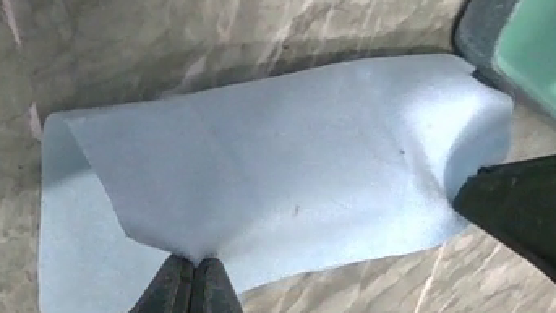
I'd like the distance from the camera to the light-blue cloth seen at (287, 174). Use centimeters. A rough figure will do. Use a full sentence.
The light-blue cloth seen at (287, 174) has a depth from the camera of 17 centimeters.
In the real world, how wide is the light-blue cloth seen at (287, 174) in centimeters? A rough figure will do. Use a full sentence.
Measured across, the light-blue cloth seen at (287, 174) comes to 5 centimeters.
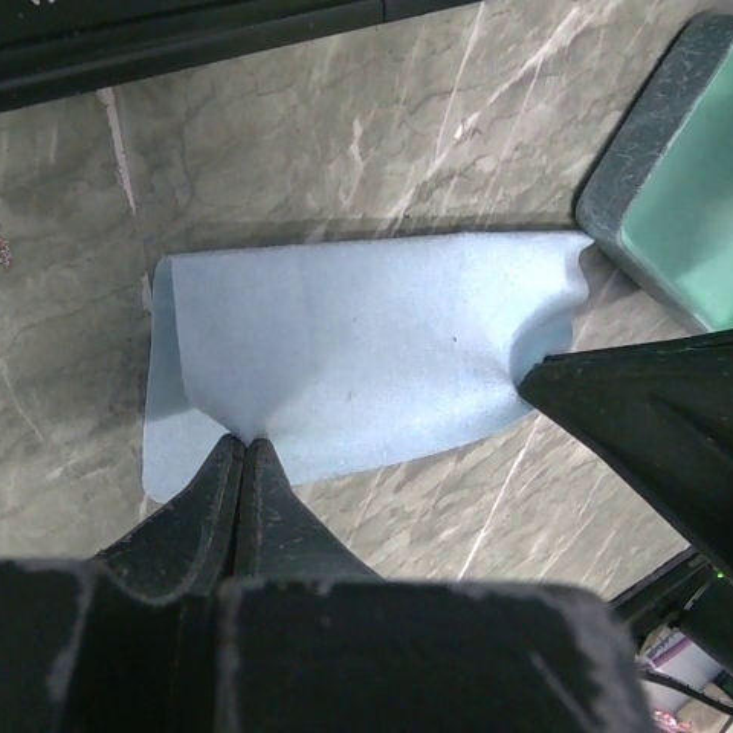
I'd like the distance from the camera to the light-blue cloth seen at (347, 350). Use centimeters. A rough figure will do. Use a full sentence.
The light-blue cloth seen at (347, 350) has a depth from the camera of 16 centimeters.
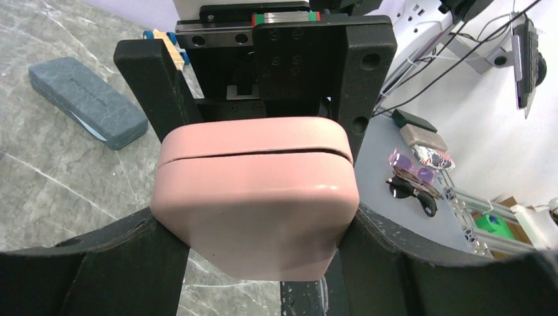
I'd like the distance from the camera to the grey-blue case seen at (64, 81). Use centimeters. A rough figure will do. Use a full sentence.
The grey-blue case seen at (64, 81) has a depth from the camera of 40 centimeters.
